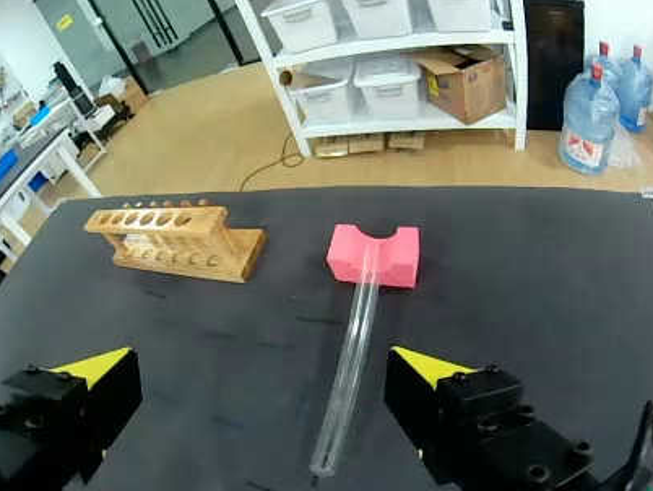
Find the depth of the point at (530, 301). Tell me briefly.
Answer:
The depth of the point at (530, 301) is 273 millimetres.
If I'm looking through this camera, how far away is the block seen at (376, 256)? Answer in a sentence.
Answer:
Judging by eye, the block seen at (376, 256) is 313 millimetres from the camera.
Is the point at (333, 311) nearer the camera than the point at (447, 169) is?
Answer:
yes
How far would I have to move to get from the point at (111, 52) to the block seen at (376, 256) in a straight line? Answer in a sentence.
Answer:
As the crow flies, the point at (111, 52) to the block seen at (376, 256) is 4918 millimetres.
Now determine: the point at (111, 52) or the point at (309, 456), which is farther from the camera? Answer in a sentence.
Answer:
Of the point at (111, 52) and the point at (309, 456), the one sitting further away is the point at (111, 52).
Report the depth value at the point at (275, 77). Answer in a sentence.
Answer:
In camera coordinates, the point at (275, 77) has a depth of 1474 millimetres.
